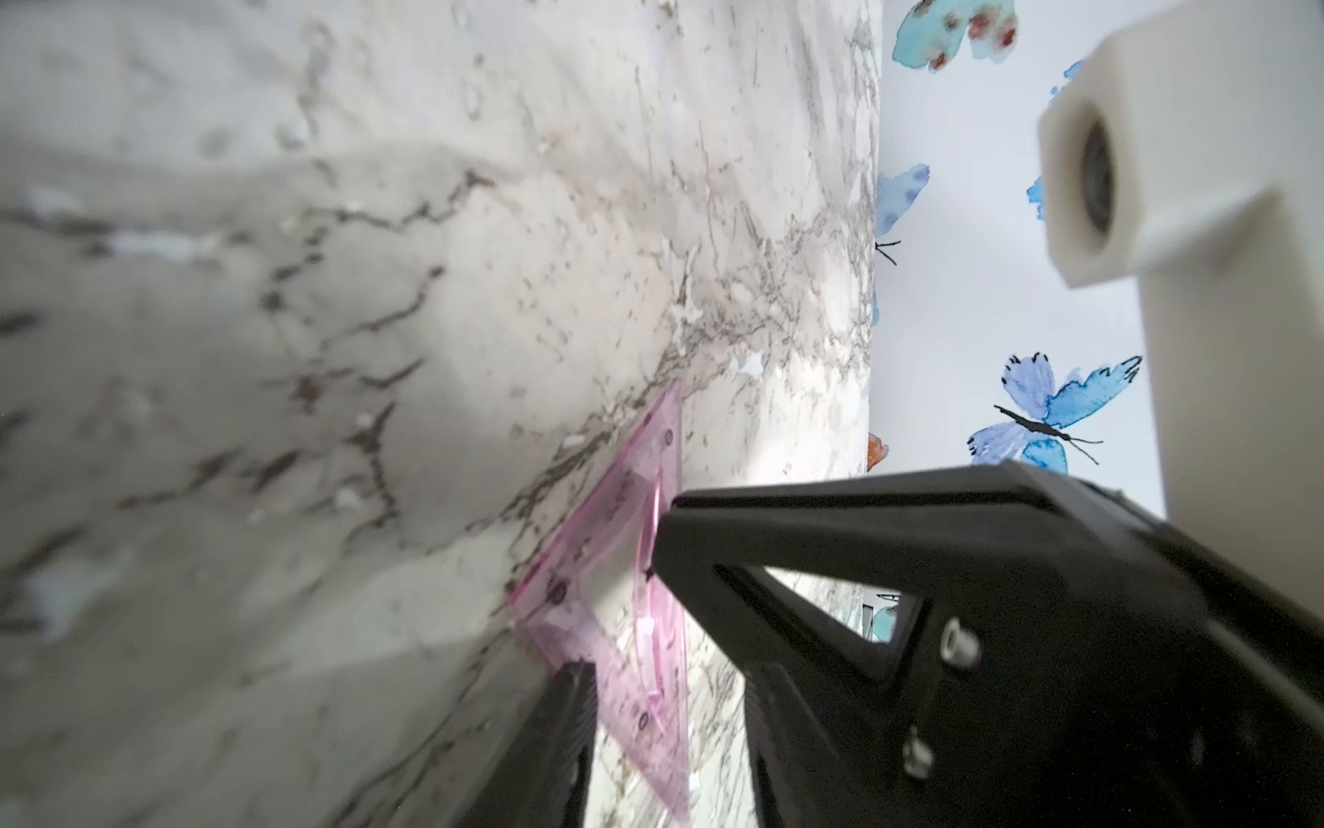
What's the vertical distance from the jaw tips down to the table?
approx. 2.0 cm
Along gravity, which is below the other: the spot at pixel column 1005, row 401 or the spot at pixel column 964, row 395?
the spot at pixel column 964, row 395
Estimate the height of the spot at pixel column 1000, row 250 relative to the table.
approx. 10.2 cm
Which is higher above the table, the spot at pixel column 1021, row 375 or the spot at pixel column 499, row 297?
the spot at pixel column 1021, row 375
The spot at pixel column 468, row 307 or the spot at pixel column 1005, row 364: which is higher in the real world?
the spot at pixel column 1005, row 364
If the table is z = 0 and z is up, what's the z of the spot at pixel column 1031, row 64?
approx. 11.1 cm
